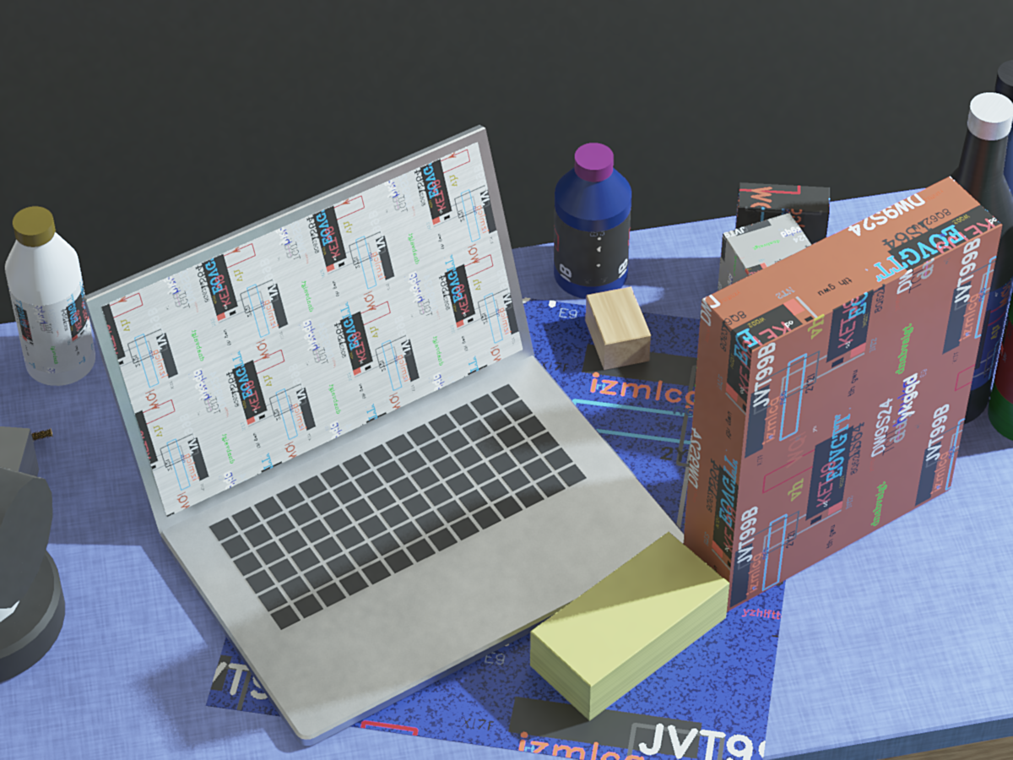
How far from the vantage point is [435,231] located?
6.507ft

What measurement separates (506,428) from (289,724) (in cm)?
30.8

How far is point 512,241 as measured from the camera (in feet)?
8.520

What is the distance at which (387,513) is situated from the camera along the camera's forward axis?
197.0 centimetres

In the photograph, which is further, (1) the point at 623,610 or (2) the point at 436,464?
(2) the point at 436,464

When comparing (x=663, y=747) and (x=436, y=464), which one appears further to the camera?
(x=436, y=464)

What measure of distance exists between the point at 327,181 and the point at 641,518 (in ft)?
2.137

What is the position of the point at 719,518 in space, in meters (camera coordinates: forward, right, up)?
(1.864, 0.150, -0.097)

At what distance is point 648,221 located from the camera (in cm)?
261.4

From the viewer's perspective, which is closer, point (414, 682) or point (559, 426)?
point (414, 682)

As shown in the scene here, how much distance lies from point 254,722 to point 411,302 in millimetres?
345

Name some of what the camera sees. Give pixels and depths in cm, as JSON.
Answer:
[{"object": "laptop", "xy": [365, 439], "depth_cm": 201.9}]

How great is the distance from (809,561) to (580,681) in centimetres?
21.5

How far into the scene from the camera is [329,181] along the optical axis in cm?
248.6

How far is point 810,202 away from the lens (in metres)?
2.081

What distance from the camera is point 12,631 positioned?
1875mm

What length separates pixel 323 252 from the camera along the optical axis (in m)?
1.940

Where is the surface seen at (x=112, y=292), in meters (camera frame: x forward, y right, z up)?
(1.865, -0.278, 0.062)
